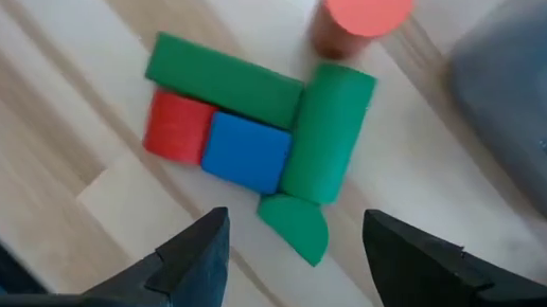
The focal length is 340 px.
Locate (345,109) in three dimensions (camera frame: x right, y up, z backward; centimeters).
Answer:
(3.1, 1.9, -15.3)

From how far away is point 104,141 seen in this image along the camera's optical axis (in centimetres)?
18.3

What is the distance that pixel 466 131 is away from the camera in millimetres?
176

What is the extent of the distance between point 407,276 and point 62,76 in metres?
0.19

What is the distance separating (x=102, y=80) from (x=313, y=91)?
0.361 feet

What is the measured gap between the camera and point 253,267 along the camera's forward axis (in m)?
0.19

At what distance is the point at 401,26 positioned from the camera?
170 millimetres

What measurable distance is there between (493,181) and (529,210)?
25 millimetres

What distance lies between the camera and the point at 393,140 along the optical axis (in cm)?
17.8

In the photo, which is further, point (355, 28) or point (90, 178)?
point (90, 178)

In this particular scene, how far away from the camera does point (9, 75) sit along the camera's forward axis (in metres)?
0.18

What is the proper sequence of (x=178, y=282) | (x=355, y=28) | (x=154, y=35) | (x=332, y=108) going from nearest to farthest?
(x=178, y=282) → (x=355, y=28) → (x=332, y=108) → (x=154, y=35)

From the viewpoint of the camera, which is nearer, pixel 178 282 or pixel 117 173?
pixel 178 282

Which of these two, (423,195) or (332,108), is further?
(423,195)

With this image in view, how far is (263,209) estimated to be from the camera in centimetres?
16.2

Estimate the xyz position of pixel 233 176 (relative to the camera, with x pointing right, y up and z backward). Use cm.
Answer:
(-1.9, -1.1, -16.3)

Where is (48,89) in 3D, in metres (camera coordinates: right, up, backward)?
(-0.120, 0.034, -0.180)

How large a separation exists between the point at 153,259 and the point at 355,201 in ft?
0.43

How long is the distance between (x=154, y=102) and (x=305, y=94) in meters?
0.07

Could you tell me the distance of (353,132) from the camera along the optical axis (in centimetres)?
15.7

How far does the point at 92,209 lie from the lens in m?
0.19

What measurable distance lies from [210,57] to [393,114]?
0.10 metres

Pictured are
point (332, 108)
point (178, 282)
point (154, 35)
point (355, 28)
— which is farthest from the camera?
point (154, 35)
